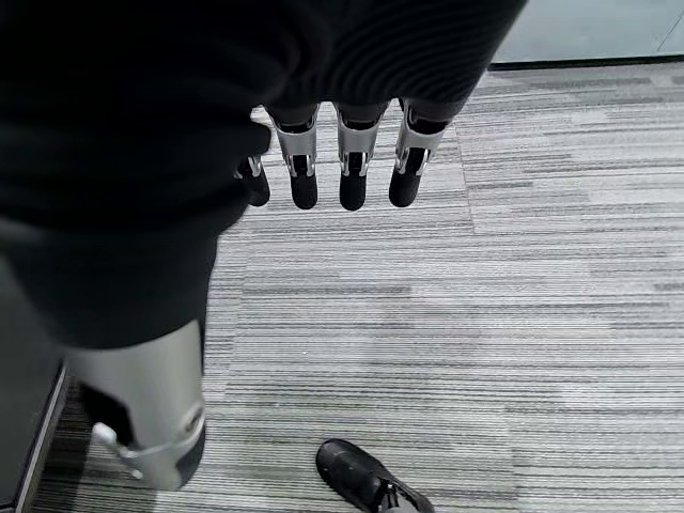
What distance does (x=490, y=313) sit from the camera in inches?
22.76

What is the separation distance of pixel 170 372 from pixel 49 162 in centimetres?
4.7

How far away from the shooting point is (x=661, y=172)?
2.116ft

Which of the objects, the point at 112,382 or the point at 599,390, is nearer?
the point at 112,382

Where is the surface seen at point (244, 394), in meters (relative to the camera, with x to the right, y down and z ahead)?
(-0.137, 0.207, 0.575)

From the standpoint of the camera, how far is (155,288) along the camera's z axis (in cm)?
6.2

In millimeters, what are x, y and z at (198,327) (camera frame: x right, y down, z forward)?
(-30, 13, 80)

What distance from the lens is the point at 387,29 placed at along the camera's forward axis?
6.0 centimetres

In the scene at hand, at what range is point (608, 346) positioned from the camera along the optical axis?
533 mm

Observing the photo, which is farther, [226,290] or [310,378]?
[226,290]

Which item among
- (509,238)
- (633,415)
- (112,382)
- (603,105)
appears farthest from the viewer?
(603,105)

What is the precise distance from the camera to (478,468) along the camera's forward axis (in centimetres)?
49.2

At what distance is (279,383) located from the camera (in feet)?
1.887

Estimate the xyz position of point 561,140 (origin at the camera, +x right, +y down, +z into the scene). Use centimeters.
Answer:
(49.3, -27.6, 70.4)

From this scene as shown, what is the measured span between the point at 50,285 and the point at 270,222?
2.193 ft

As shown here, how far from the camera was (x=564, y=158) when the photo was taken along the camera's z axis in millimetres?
685

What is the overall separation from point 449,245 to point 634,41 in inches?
24.73

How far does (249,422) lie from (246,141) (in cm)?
57.4

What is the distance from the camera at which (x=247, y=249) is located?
69.2 centimetres

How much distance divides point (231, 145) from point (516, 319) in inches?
24.41

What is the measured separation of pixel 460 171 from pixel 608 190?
0.272 m

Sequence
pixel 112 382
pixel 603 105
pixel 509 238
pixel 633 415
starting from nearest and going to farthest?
pixel 112 382 → pixel 633 415 → pixel 509 238 → pixel 603 105
